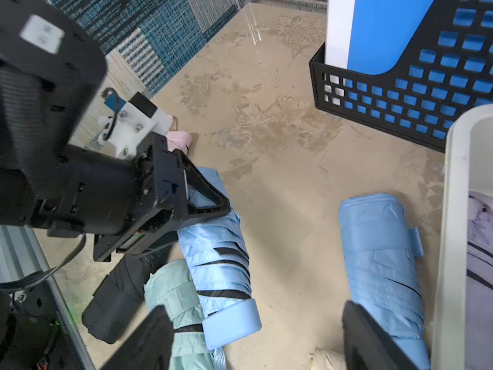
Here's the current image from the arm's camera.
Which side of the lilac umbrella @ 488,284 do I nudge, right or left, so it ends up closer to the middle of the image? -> right
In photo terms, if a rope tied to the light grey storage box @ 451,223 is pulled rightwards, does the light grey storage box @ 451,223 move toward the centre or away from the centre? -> away from the centre
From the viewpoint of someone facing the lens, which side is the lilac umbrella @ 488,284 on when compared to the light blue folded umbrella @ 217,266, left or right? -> left
